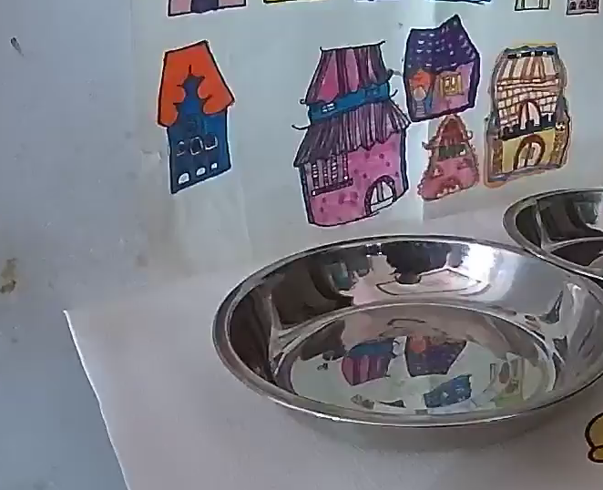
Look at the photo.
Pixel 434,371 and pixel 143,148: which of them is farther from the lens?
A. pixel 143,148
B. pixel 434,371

A.

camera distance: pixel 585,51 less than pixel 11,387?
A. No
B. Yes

A.

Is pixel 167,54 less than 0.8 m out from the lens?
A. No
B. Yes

B.

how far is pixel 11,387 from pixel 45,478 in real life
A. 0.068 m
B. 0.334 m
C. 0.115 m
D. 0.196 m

A.

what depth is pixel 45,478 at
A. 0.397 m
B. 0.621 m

A.

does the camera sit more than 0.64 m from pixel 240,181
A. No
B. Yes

A.

